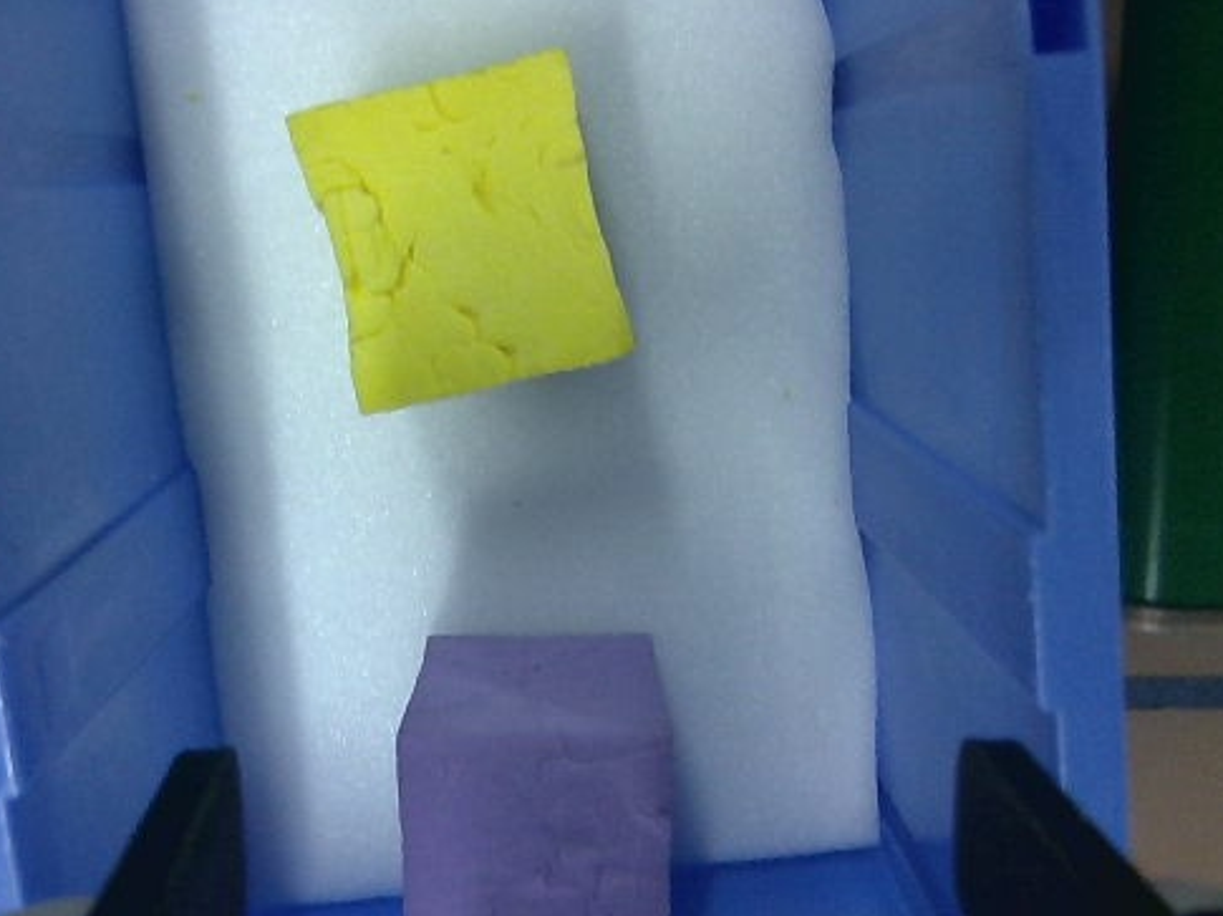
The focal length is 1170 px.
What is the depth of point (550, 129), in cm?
23.1
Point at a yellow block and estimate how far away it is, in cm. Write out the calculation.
Position in the image: (450, 187)
Edge pixels: (426, 83), (500, 385)
Apparent size = sqrt((500 - 426)^2 + (385 - 83)^2) = 311 px
Real size ≈ 6.2 cm
Depth = focal length * real size / apparent size = 1170 * 6.2 / 311 = 23.3 cm
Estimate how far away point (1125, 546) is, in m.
0.263
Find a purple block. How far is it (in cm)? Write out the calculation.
Position in the image: (533, 745)
Edge pixels: (402, 797), (672, 797)
Apparent size = 672 - 402 = 270 px
Real size ≈ 5.7 cm
Depth = focal length * real size / apparent size = 1170 * 5.7 / 270 = 24.7 cm
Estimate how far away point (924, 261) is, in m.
0.236
